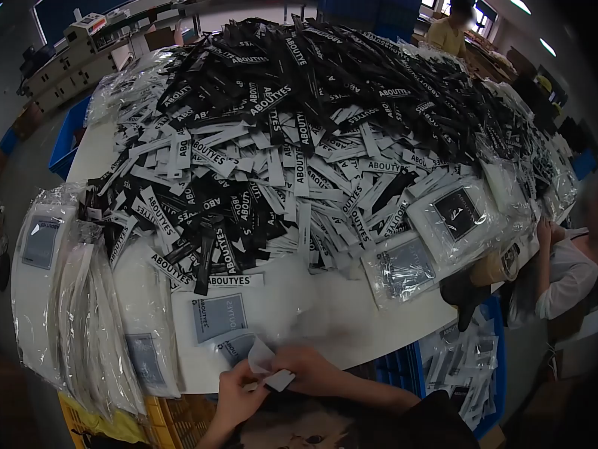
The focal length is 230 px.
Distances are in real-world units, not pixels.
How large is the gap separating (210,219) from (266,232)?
0.350 feet

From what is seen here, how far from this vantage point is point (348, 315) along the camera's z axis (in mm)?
368

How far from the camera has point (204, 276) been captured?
1.240ft

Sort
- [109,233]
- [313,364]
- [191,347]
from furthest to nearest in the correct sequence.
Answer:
[109,233], [191,347], [313,364]

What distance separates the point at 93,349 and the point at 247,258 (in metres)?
0.35

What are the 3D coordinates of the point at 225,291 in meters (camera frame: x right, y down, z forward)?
(-0.127, 0.118, 0.376)

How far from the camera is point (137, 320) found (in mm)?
305

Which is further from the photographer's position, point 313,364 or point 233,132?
point 233,132

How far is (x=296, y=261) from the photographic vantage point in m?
0.41

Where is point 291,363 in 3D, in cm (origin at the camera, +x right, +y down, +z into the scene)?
(-0.6, 18.2, 26.2)

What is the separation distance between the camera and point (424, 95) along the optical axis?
37.5 cm

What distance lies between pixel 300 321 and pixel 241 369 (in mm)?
136

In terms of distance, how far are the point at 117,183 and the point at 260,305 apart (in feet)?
1.43

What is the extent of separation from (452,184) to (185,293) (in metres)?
0.56

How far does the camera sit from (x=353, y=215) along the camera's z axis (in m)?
0.43

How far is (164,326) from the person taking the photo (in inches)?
12.52

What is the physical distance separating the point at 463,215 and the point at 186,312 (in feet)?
1.78

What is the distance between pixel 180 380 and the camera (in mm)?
304

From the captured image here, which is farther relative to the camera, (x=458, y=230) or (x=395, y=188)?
(x=395, y=188)

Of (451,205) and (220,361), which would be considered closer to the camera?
(220,361)

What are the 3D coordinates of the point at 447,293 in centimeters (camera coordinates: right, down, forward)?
(33.7, 15.2, 41.8)

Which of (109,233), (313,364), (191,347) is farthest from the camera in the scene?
(109,233)

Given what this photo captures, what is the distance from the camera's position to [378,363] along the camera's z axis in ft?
2.25
